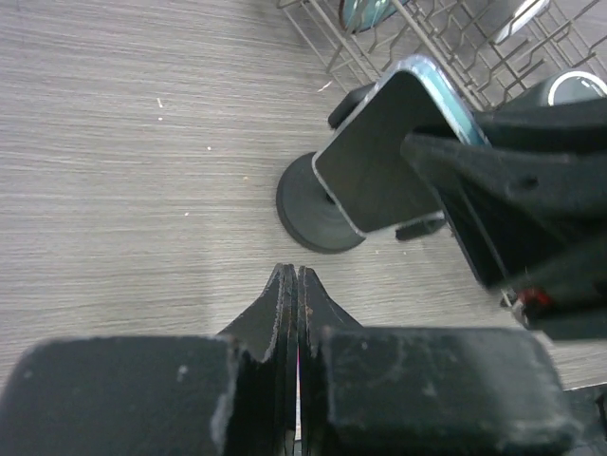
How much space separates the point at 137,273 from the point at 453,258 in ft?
1.120

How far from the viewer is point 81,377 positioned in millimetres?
32

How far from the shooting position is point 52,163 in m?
0.335

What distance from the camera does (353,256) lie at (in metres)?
0.399

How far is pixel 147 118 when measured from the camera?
1.208 feet

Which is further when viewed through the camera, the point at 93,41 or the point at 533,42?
the point at 533,42

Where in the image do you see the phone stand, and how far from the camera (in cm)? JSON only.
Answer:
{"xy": [308, 214], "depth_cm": 37.6}

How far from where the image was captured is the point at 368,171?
0.230 metres

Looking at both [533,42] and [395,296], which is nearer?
[395,296]

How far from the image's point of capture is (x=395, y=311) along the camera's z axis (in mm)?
400

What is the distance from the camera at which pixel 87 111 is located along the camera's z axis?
0.353m

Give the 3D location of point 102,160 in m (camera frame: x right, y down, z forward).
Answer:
(-0.190, -0.066, 0.348)

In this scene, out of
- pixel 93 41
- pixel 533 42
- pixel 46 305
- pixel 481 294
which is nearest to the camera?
pixel 46 305

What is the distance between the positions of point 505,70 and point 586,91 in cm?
17.7

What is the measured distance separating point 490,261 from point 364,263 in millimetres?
246

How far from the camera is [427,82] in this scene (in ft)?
0.492

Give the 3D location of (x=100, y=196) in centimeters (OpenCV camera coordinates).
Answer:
(-18.8, -3.1, 34.0)

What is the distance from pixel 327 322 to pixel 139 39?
0.408m
